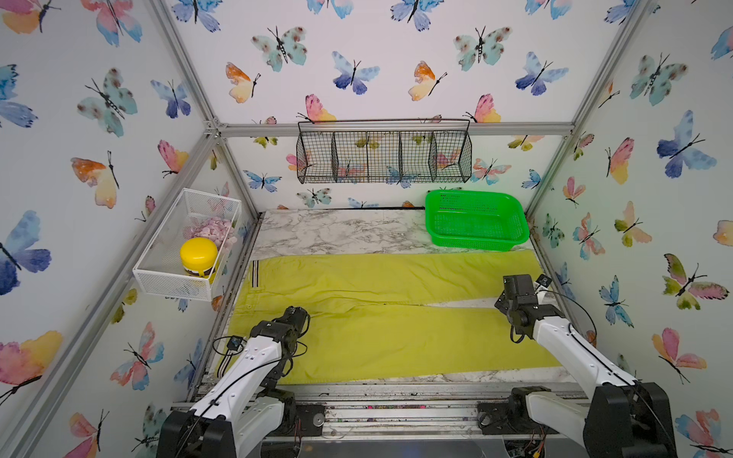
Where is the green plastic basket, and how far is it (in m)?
(477, 220), 1.215 m
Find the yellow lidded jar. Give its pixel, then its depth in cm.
(198, 255), 64.2 cm
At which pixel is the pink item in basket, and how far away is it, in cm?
(221, 231), 70.1 cm
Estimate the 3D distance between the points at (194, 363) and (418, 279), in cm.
75.7
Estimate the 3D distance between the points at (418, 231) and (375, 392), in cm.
61.7
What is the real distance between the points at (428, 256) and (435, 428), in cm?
55.6
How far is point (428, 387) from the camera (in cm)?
82.5
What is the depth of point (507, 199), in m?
1.165
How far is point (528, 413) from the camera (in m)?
0.639
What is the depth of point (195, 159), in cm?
83.4
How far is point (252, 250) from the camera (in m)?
1.124
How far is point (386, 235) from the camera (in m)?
1.168
